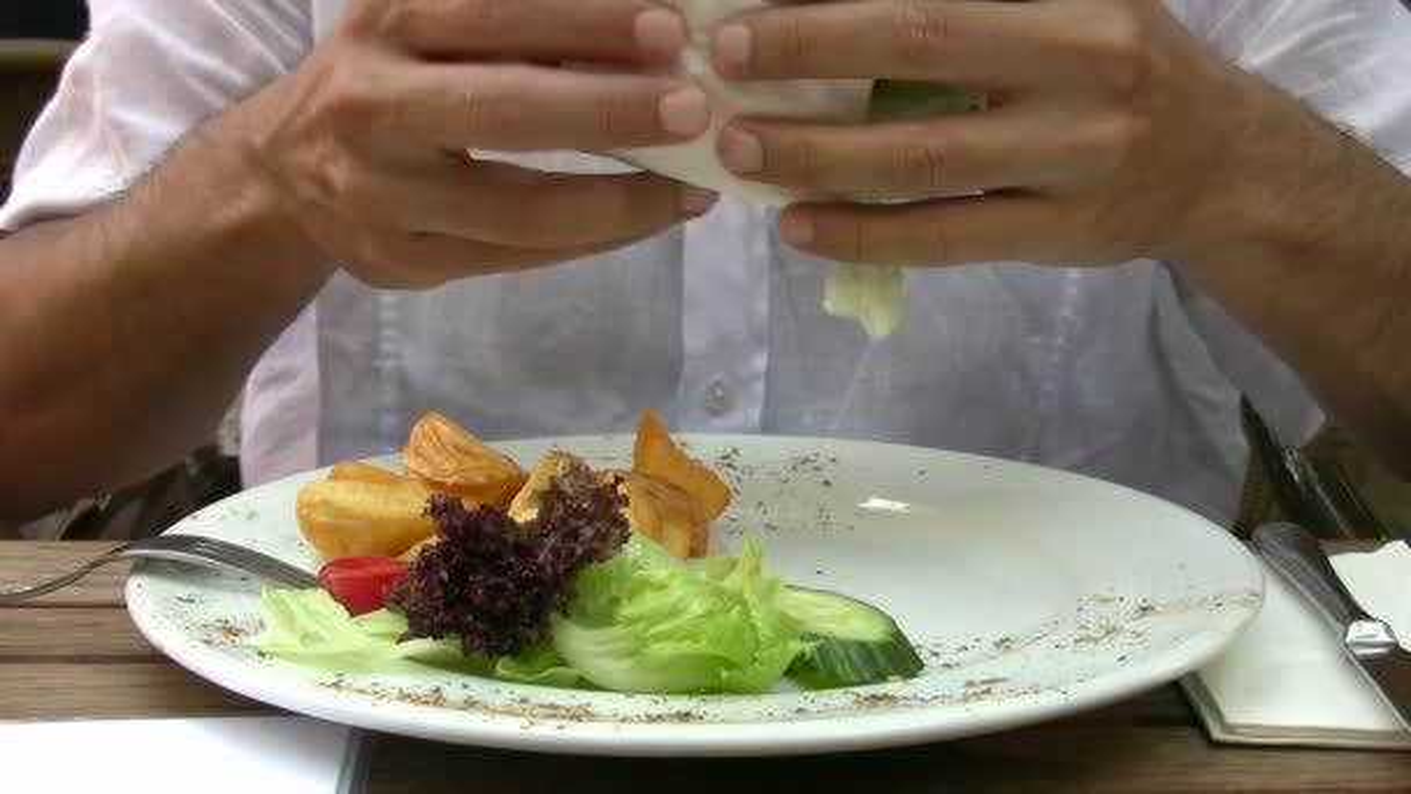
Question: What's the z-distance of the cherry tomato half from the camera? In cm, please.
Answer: 68

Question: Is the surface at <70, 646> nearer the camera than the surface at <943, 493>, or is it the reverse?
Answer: surface at <70, 646>

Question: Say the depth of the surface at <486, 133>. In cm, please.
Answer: 67

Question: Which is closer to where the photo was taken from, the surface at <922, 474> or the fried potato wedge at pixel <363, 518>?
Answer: fried potato wedge at pixel <363, 518>

